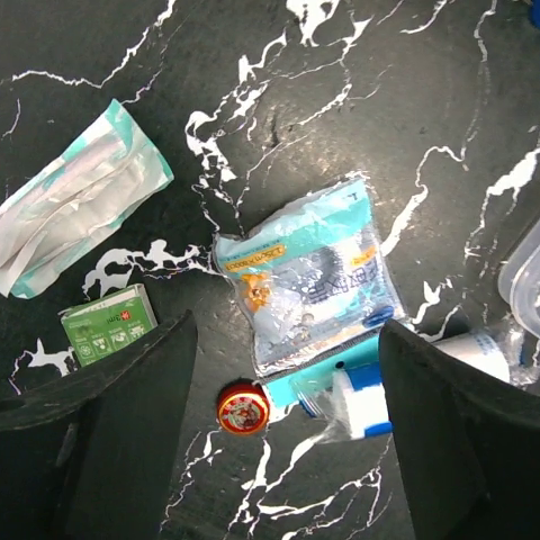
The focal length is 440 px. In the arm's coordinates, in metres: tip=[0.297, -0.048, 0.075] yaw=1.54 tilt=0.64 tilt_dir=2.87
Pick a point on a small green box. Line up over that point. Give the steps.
Small green box: at (99, 326)
Spot straight below the gripper: (269, 292)
Error right in the image ≈ -0.070 m
Error up in the image ≈ -0.010 m
Image right, in the arm's axes = (cos(yaw), sin(yaw)) = (cos(1.54), sin(1.54)) = (0.031, 1.000)
Image up, in the arm's axes = (-sin(yaw), cos(yaw)) = (-1.000, 0.031)
Move = error right × image right + error up × image up = -0.070 × (0.031, 1.000) + (-0.010) × (-1.000, 0.031) = (0.008, -0.070) m
Goal = tip + move = (0.297, -0.048) + (0.008, -0.070) = (0.305, -0.118) m
Distance to move = √(0.008² + (-0.070)²) = 0.070 m
Lined up already (within 0.02 m)? 0.070 ≥ 0.02, so no
